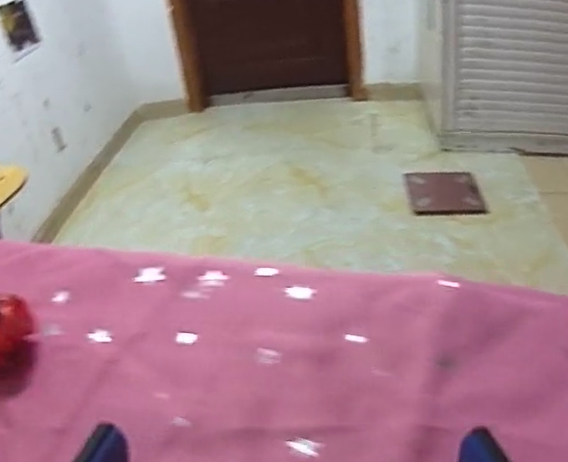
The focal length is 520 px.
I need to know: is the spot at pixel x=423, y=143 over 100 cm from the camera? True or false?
True.
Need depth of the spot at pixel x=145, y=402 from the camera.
22.5 cm.
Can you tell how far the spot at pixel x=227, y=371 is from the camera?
23.5 cm.
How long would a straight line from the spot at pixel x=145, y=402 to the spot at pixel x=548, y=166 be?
195.6 cm.
